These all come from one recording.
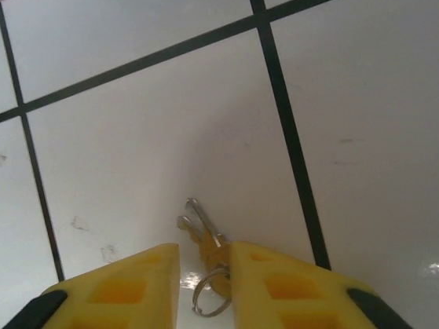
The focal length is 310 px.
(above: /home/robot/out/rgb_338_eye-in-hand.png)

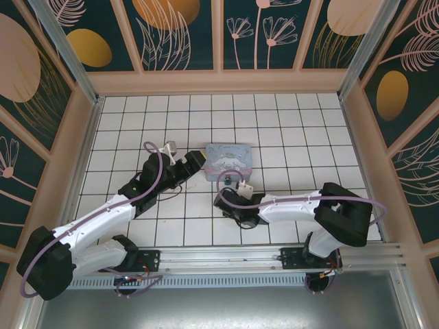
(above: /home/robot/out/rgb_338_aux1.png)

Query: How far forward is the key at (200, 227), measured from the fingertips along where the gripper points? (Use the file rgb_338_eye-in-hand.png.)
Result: ~0.4 in
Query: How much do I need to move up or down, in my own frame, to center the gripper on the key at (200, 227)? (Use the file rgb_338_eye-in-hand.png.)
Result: 0.1 in up
